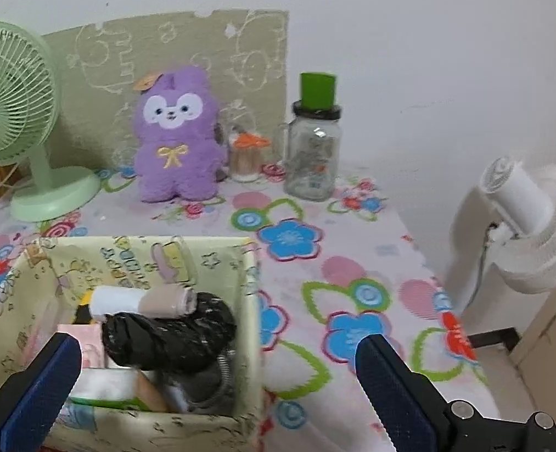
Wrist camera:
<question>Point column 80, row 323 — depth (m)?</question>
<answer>About 0.229 m.</answer>
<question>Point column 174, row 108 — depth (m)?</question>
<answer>About 0.472 m.</answer>
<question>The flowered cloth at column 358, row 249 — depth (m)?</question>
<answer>About 0.424 m.</answer>
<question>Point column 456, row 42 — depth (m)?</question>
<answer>About 0.527 m.</answer>
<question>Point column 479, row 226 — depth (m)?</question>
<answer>About 0.776 m.</answer>
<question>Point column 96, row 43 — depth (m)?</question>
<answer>About 0.464 m.</answer>
